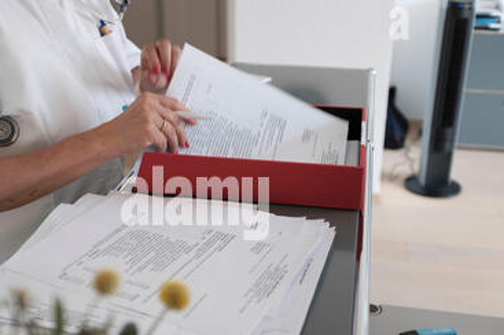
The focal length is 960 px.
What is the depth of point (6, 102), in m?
1.177
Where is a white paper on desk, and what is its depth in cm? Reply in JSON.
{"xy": [170, 261], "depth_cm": 101.3}
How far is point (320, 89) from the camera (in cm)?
153.6
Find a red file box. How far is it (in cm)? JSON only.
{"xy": [279, 173], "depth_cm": 113.6}
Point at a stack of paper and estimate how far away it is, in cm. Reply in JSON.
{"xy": [157, 251], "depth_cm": 103.0}
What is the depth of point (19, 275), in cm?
98.9
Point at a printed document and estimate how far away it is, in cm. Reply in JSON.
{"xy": [252, 116], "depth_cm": 123.6}
